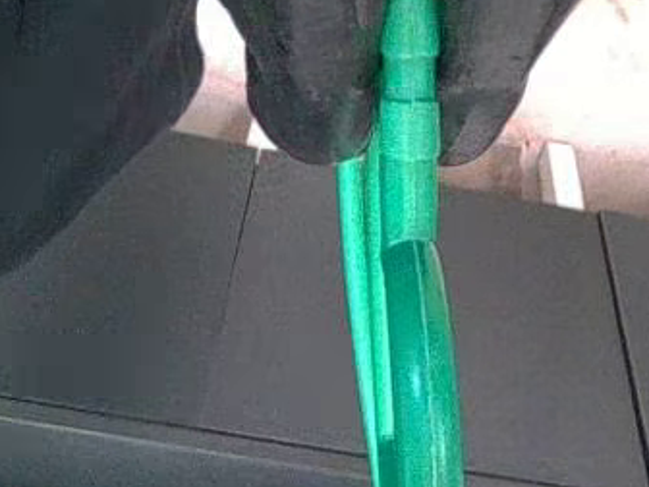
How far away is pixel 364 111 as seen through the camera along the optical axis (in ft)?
0.258

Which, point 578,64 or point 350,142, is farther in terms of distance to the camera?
point 578,64

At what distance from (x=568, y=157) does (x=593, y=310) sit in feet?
1.098

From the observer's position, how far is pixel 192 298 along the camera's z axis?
2.217 feet

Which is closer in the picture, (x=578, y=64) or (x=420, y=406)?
(x=420, y=406)

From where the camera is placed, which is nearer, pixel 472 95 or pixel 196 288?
pixel 472 95

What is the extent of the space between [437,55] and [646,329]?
2.513 ft

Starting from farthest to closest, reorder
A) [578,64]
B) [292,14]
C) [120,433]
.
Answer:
[578,64] → [120,433] → [292,14]

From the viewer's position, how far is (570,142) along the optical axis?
109.2 centimetres

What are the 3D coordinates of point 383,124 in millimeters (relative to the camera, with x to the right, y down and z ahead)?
(6, -12, 78)

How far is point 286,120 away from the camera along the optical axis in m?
0.081

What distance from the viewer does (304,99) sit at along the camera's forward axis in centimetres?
7.5

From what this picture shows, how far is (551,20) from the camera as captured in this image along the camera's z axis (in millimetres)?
67

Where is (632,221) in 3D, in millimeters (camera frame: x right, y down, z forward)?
(346, -26, 860)

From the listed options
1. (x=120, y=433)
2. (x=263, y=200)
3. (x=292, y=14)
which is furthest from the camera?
(x=263, y=200)

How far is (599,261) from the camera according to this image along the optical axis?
0.812 metres

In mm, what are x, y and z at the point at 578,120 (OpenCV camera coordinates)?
(355, -172, 1062)

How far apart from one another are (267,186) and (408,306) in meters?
0.706

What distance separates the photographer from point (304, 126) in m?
0.080

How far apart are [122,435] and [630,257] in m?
0.546

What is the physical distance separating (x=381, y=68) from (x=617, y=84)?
1.023 metres

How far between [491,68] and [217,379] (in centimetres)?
58.3

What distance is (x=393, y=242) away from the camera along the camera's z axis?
83mm
